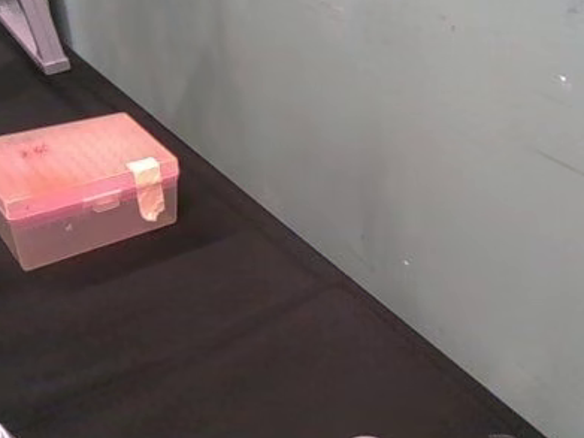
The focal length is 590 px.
Q1. Check whether the distance from the camera to the point at (336, 280) is below 20 centimetres. (yes/no)
A1. no

Q2. The point at (141, 57) closer than the point at (520, 199)? (yes/no)
A2. no

Q3. Estimate depth: the point at (336, 112). Answer in centimeters. Roughly is fine. Spell it out.
A3. ninety-one centimetres

Q4. distance from the point at (336, 280) to the point at (223, 314) in centimeters? Roughly is fine. Spell it out.
A4. nine centimetres

Q5. Let me know the depth of the point at (223, 314). Answer in centimeters. Roughly is fine. Spell it out.
A5. thirty-eight centimetres

Q6. In this image, is the point at (383, 0) over 97 centimetres away from the camera? (yes/no)
A6. no

Q7. Depth reading at the point at (12, 192) in centimeters? Roughly is fine. Spell it out.
A7. thirty-eight centimetres

